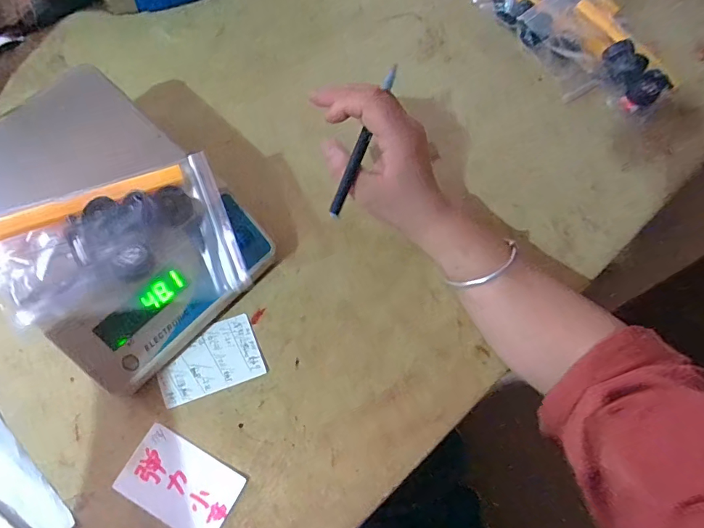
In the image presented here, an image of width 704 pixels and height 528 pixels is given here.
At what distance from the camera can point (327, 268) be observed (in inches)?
16.92

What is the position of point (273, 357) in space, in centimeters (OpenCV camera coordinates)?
(-7.1, 8.4, 38.5)

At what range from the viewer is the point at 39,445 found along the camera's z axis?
0.32 metres

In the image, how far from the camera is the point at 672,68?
731 mm

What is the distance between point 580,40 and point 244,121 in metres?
0.41

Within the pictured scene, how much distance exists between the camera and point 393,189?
0.38m

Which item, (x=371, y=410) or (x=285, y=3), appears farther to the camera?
(x=285, y=3)

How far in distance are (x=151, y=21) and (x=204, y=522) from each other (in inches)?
21.13

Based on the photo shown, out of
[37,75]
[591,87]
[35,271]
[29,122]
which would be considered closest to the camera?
[35,271]

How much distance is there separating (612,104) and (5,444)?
704mm

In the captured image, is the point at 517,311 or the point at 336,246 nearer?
the point at 517,311

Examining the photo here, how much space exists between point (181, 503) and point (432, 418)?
222 mm

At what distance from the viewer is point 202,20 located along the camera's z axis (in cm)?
53.3

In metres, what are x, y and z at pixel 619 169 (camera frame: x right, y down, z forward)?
(0.294, -0.102, 0.552)

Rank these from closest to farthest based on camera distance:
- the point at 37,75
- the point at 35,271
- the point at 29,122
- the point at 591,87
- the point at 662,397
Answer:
1. the point at 35,271
2. the point at 662,397
3. the point at 29,122
4. the point at 37,75
5. the point at 591,87

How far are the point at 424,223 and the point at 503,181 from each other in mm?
157

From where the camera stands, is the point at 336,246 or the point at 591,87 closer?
the point at 336,246

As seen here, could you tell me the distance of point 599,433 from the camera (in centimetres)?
33.8

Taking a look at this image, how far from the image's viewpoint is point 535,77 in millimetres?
578

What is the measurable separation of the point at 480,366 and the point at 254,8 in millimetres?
479

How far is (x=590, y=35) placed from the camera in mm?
610

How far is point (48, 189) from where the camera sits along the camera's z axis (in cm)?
35.2

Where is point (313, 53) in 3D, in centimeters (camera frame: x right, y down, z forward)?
(-4.8, -23.7, 53.2)
